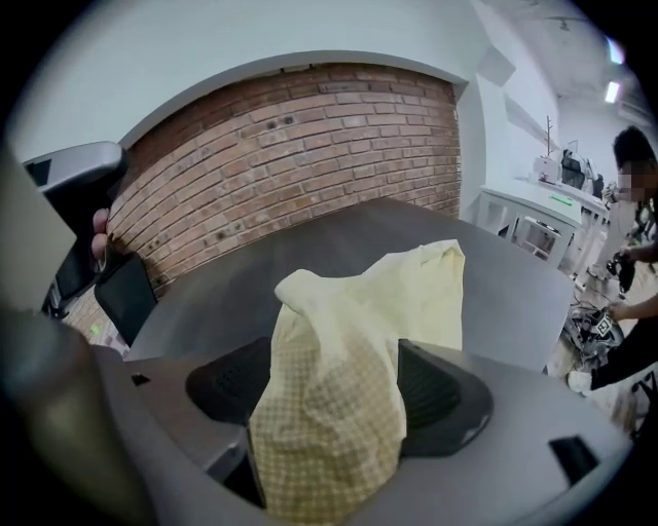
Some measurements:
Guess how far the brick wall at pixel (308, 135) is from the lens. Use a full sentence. The camera is separated from the brick wall at pixel (308, 135) by 52 centimeters.
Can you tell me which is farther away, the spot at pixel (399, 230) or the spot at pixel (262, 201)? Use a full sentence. Looking at the spot at pixel (399, 230) and the spot at pixel (262, 201), the one further back is the spot at pixel (262, 201).
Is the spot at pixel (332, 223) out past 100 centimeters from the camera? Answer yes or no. No
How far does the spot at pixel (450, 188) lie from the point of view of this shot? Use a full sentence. The scene depth at the spot at pixel (450, 188) is 81 centimeters.
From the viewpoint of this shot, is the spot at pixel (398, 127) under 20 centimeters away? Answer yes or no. No
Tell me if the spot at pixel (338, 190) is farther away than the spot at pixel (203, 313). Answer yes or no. Yes
